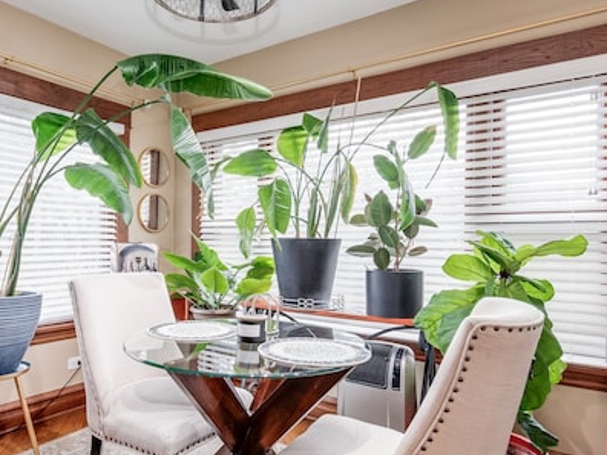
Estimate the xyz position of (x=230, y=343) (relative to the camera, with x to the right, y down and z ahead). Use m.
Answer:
(-0.29, 0.45, 1.67)

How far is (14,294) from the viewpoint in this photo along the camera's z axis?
6.76 feet

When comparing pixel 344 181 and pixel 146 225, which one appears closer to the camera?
pixel 344 181

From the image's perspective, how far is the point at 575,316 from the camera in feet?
7.78

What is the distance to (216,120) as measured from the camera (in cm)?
352

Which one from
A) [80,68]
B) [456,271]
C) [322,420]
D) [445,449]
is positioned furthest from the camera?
[80,68]

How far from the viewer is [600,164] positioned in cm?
233

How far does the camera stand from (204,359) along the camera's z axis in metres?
1.45

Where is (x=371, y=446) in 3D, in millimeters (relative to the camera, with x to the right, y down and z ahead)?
(208, 703, 1467)

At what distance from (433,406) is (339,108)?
2.32 metres

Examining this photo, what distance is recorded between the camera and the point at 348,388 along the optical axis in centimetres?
235

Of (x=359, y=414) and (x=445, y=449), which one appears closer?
(x=445, y=449)

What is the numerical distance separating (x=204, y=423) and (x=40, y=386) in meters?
1.68

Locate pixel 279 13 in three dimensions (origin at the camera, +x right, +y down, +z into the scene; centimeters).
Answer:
(-17, -137, 282)

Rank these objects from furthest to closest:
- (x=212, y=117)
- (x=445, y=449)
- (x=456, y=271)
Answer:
(x=212, y=117)
(x=456, y=271)
(x=445, y=449)

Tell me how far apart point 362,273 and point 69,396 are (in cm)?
215

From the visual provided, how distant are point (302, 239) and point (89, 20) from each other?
2.10 m

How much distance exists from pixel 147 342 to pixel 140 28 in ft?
7.43

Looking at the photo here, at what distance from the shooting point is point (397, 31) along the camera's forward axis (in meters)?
2.83

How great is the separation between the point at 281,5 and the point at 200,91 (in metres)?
1.03

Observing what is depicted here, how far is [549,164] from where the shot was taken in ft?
7.96

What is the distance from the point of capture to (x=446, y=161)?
2700 millimetres

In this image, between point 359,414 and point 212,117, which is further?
point 212,117
